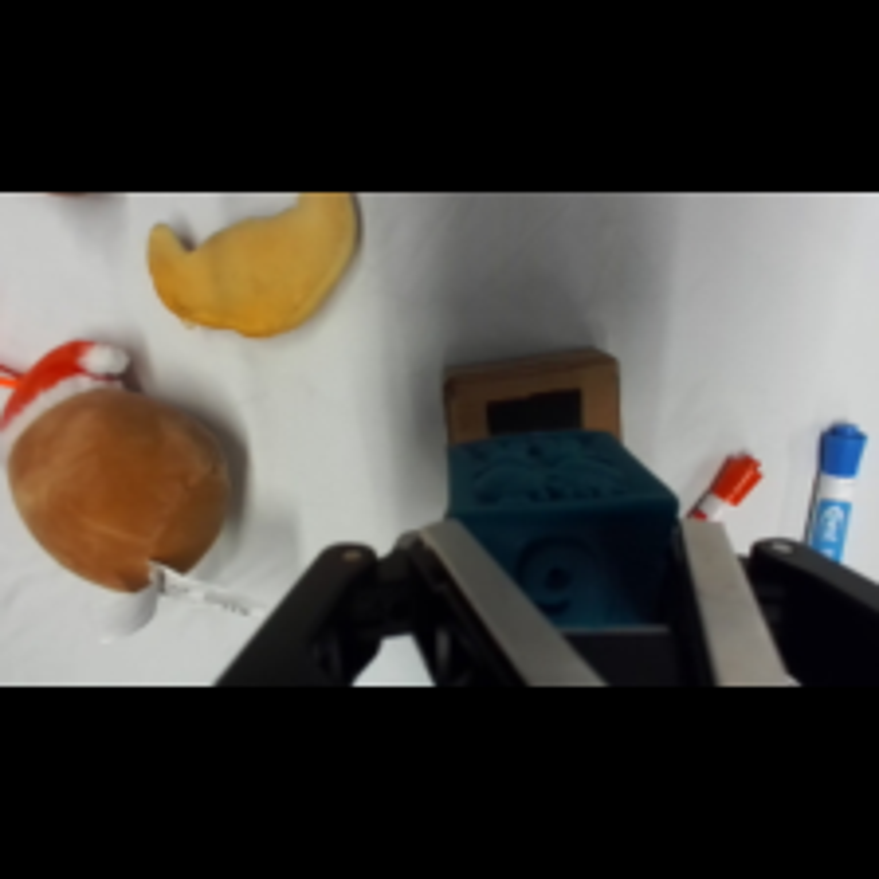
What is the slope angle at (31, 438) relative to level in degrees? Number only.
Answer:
38
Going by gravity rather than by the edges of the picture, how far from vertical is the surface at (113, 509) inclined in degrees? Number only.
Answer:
71
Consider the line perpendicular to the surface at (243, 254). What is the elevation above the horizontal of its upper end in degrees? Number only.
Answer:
81
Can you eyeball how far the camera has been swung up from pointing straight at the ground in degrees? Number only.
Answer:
17
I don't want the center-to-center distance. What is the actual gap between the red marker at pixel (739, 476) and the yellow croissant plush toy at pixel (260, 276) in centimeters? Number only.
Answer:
24.0
